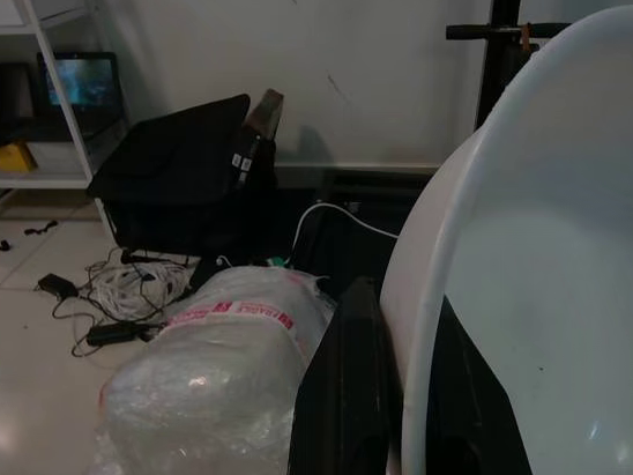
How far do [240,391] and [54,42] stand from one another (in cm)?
120.3

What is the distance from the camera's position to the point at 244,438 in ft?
2.008

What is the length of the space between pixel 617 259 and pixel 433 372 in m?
0.100

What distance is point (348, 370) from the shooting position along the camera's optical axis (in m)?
0.068

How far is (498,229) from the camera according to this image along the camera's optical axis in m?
0.120

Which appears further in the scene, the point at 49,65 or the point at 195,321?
the point at 49,65

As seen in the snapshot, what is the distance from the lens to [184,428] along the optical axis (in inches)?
24.08

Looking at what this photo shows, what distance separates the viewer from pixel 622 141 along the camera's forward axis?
0.116m

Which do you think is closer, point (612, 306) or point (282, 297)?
point (612, 306)

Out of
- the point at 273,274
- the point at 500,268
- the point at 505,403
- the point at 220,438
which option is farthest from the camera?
the point at 273,274

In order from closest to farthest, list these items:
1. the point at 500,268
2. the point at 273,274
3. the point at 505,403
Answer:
the point at 505,403 → the point at 500,268 → the point at 273,274

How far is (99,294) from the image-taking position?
121.6cm

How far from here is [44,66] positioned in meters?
1.342

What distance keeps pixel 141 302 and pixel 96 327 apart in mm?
112

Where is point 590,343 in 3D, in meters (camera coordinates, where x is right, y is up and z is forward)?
(0.082, -0.032, 0.137)

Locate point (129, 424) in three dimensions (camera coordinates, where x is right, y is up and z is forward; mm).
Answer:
(-247, -249, 637)

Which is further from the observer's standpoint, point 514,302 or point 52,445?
point 52,445

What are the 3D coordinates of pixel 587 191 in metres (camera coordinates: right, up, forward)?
(0.074, 0.013, 0.126)

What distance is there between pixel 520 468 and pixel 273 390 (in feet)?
2.003

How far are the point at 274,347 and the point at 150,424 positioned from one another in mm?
187

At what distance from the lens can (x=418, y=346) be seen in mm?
65

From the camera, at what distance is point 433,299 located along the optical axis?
0.064 meters

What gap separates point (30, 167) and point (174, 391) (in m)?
1.020
